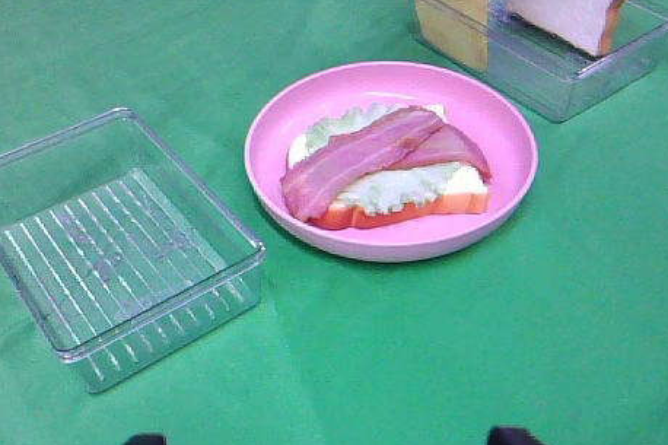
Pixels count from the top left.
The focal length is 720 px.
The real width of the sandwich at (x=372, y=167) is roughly 14.5 centimetres.
